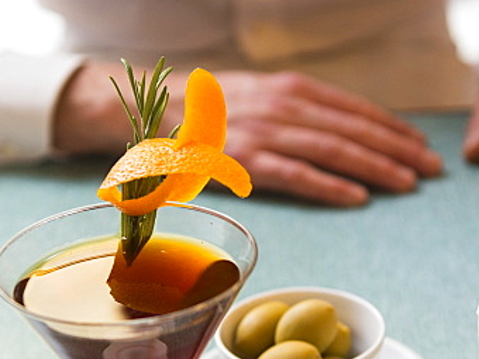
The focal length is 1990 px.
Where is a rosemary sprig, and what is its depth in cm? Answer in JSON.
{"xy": [142, 133], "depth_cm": 75.5}
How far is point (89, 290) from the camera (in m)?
0.76
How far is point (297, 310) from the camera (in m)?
0.86
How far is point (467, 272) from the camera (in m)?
1.00
